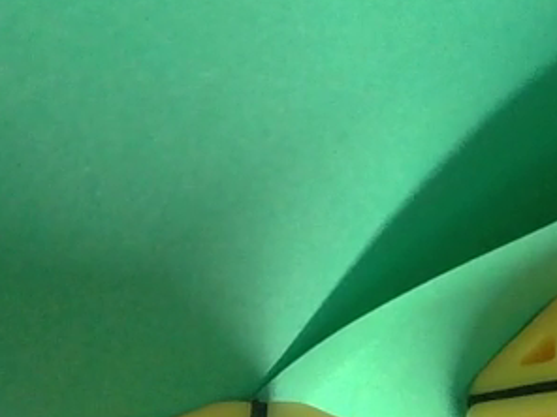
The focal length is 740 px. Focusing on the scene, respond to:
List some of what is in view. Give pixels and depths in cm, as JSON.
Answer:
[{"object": "paper", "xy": [132, 51], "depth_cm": 6.5}]

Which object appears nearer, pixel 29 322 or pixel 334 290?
pixel 29 322

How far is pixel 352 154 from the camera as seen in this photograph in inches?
3.39

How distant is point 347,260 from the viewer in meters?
0.09

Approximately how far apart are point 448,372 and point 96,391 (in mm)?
59

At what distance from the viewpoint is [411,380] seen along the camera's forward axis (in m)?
0.11

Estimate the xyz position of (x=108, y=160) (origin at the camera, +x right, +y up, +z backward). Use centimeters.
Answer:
(-1.6, 0.4, -6.8)

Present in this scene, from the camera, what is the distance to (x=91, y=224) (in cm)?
7.0

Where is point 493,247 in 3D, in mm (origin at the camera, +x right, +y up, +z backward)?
(31, -6, -110)

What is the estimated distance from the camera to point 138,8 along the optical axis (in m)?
0.06

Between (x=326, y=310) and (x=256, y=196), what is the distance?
22 millimetres

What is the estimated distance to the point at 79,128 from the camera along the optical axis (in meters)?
0.07

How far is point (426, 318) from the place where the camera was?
0.350ft

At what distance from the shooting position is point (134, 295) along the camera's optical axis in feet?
0.25

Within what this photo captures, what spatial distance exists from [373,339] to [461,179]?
25mm

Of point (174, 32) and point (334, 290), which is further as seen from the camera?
point (334, 290)

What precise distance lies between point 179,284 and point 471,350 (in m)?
0.06
